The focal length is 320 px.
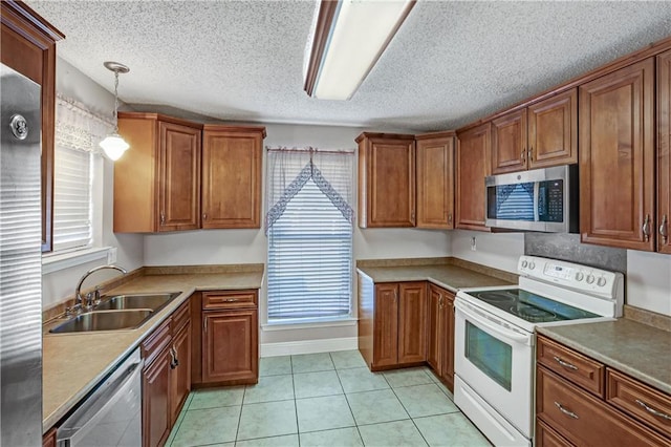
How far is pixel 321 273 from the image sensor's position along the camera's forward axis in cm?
356

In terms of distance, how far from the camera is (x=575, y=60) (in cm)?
196

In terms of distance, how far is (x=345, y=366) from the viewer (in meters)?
3.22

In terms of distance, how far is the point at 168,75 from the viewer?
87.2 inches

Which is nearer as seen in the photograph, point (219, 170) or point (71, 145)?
point (71, 145)

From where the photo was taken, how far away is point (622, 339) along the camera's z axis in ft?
5.38

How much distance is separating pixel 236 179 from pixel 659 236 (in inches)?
115

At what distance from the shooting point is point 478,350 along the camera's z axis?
229cm

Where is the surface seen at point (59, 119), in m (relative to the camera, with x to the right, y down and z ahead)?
(-1.61, -0.61, 1.89)

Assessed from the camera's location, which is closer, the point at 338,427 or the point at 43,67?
the point at 43,67

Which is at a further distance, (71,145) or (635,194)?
(71,145)

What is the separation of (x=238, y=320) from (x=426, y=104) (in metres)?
2.46

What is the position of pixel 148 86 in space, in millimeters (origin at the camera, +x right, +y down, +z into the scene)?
(-1403, -1026, 2422)

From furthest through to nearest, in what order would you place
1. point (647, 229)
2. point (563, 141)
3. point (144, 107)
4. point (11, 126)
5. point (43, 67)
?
point (144, 107)
point (563, 141)
point (647, 229)
point (43, 67)
point (11, 126)

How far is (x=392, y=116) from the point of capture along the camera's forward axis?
3184 mm

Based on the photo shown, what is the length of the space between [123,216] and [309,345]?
2201 mm

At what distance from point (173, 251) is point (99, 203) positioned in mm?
916

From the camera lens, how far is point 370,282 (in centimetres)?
312

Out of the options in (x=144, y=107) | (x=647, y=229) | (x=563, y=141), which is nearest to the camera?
(x=647, y=229)

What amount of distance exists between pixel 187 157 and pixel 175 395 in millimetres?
1904

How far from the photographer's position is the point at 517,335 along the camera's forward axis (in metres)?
1.89

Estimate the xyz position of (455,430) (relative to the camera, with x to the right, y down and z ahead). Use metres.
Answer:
(0.84, 1.46, 2.27)

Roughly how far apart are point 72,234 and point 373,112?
2564mm
